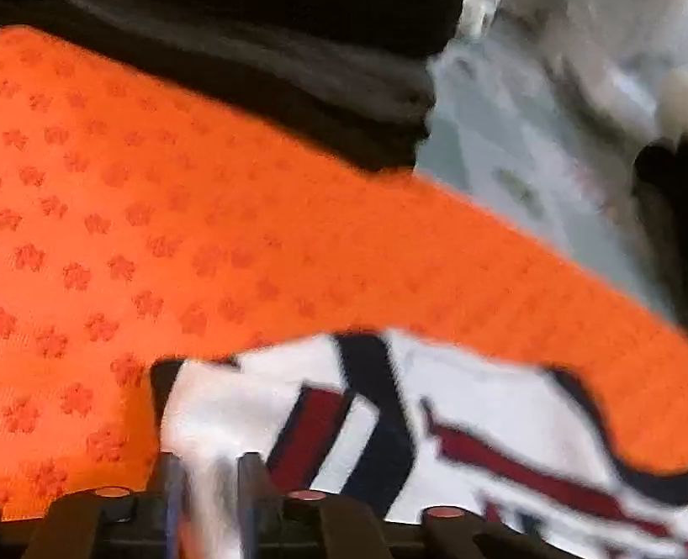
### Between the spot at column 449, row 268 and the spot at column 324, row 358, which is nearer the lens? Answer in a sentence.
The closer one is the spot at column 324, row 358.

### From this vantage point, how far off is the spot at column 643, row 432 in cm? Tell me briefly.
About 36.2 cm from the camera.

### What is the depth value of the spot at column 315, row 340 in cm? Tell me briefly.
About 22.7 cm.

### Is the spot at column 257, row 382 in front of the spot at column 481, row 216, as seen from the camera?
Yes

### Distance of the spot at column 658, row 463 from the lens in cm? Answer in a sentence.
The depth is 35.2 cm.

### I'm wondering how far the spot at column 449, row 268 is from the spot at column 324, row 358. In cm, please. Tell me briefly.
~14.3 cm

